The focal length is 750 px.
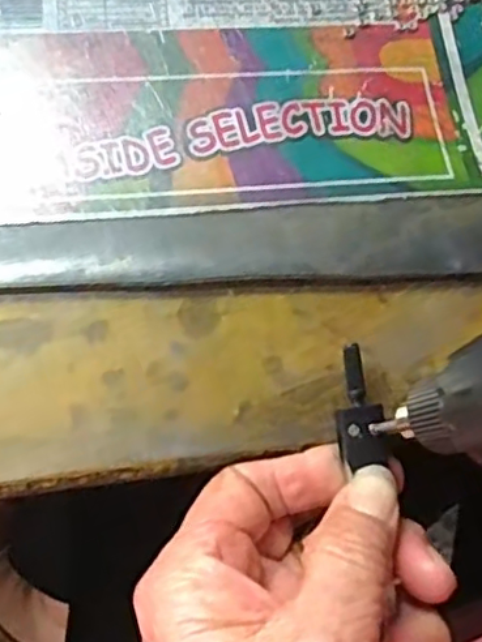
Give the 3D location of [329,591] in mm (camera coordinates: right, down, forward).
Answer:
(22, 66, 191)

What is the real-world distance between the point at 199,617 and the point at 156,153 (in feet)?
0.475

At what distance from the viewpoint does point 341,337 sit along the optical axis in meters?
0.242

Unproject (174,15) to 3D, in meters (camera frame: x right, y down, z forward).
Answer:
(-0.025, -0.115, 0.269)

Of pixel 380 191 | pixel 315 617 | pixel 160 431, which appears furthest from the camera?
pixel 380 191

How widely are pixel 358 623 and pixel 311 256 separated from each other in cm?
10.9

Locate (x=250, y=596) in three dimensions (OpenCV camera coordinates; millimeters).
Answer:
(2, 70, 197)

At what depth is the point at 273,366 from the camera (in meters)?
0.239

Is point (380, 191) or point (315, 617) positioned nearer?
point (315, 617)

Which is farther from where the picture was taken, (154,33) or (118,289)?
(154,33)

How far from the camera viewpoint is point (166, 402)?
0.760 ft

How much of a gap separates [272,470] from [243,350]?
0.038 meters

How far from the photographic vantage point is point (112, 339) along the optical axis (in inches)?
9.27

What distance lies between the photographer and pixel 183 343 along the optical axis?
237mm

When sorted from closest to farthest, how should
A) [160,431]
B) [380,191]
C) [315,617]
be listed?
[315,617] → [160,431] → [380,191]

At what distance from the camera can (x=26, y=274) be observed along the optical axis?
0.761 feet

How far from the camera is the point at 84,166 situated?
9.78 inches

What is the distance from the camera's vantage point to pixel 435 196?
255 mm

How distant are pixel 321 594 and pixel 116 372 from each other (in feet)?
0.288

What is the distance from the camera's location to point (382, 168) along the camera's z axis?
25.6cm

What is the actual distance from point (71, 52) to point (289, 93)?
0.080 meters

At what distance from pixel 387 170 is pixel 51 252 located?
11.7 cm

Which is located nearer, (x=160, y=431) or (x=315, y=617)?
(x=315, y=617)
